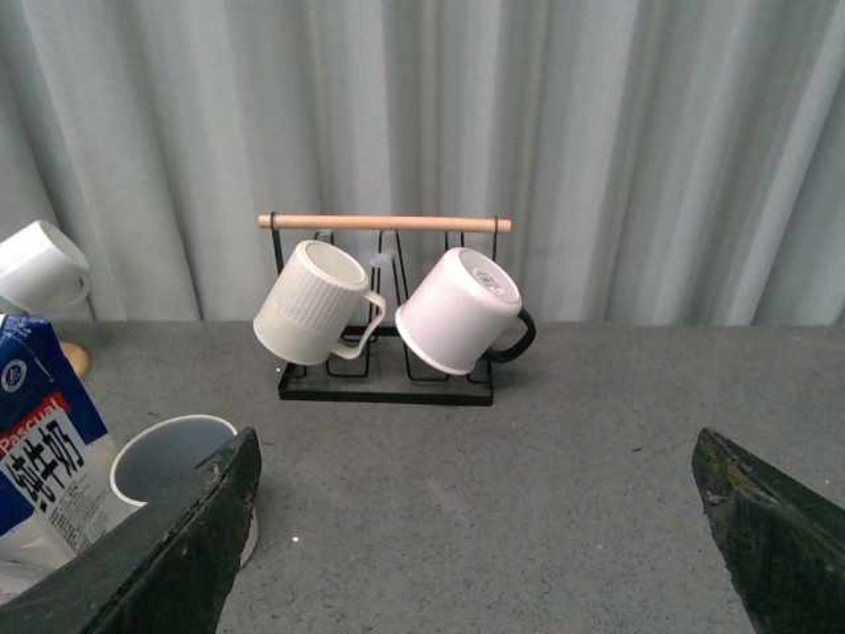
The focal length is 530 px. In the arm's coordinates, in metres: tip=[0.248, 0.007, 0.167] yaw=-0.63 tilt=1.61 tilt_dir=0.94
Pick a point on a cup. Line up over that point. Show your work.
Cup: at (178, 462)
Spot straight below the gripper: below the picture
Gap right in the picture ≈ -0.197 m
Gap up in the picture ≈ 0.221 m
Picture right, in the arm's axes = (cos(yaw), sin(yaw)) = (cos(-0.63), sin(-0.63)) = (0.808, -0.589)
Picture up, in the arm's axes = (-sin(yaw), cos(yaw)) = (0.589, 0.808)
Move = gap right × picture right + gap up × picture up = -0.197 × (0.808, -0.589) + 0.221 × (0.589, 0.808) = (-0.029, 0.295) m
Target = tip + move = (0.248, 0.007) + (-0.029, 0.295) = (0.219, 0.302) m
Distance to move = √((-0.029)² + 0.295²) = 0.296 m
Already lined up (within 0.02 m)? 0.296 ≥ 0.02, so no
